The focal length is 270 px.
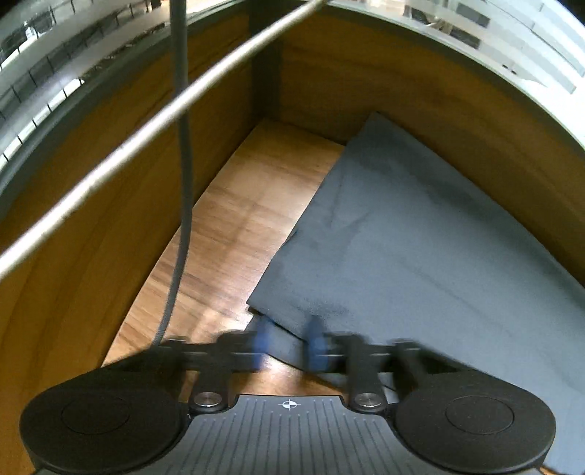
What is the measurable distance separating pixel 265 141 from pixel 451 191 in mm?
155

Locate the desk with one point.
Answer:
(234,234)

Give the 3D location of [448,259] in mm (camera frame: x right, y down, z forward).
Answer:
(108, 5, 169)

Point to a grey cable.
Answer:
[186,166]

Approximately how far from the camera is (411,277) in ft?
0.531

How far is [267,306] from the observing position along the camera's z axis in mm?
153

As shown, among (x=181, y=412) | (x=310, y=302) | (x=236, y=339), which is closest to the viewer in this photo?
(x=181, y=412)

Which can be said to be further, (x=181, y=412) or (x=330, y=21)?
(x=330, y=21)

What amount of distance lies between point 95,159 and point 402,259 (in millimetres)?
189

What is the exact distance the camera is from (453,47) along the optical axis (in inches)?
4.44

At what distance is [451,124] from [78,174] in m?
0.236

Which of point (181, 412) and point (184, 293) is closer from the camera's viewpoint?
point (181, 412)

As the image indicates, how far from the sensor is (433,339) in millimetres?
148

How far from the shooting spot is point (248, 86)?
0.647ft

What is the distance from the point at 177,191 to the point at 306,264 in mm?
101

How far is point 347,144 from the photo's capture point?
0.654 feet

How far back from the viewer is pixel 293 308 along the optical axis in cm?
15.3

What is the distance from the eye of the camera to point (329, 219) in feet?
0.573

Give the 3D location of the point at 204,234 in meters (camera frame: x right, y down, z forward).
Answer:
(-0.058, -0.011, 0.174)
